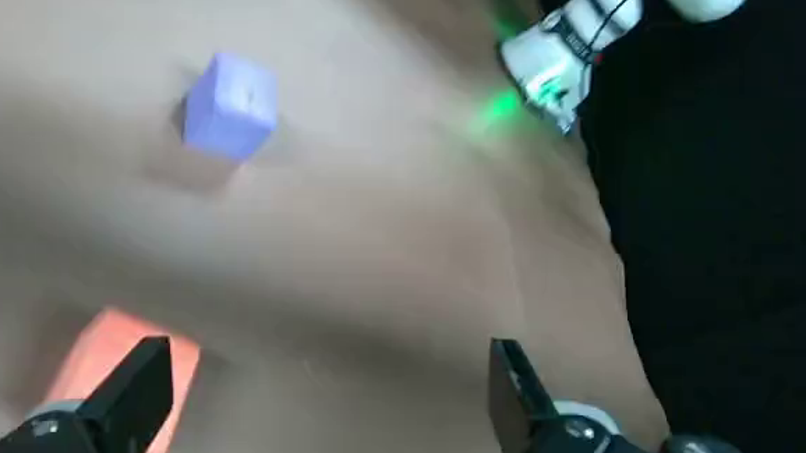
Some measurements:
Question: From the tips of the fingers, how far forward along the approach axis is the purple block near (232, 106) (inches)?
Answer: Looks like 12 in.

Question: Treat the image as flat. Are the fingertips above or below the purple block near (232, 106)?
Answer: The fingertips appear below the purple block near (232, 106) in the image.

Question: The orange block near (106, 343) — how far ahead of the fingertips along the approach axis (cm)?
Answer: I'd say 13 cm.

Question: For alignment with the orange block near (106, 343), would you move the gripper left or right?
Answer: Pretty sure it's left.

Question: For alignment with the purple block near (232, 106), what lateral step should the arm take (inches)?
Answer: Roughly 4 in to the left.

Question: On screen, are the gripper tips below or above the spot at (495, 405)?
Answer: In the frame, the gripper tips are above the spot at (495, 405).

